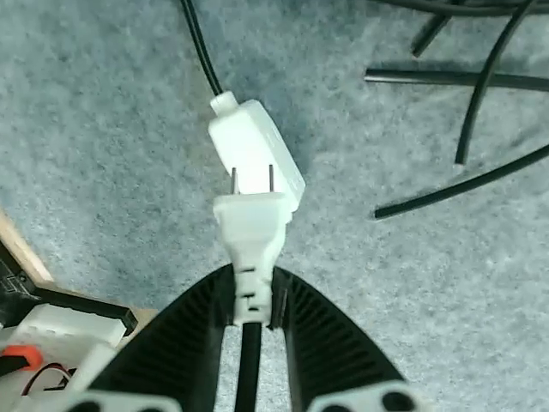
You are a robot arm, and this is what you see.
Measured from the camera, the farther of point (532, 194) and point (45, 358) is point (45, 358).
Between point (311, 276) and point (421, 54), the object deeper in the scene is point (311, 276).
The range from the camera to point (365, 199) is 8 in.
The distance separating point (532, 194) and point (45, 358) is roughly 12 in.
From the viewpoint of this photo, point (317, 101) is 7 in away.
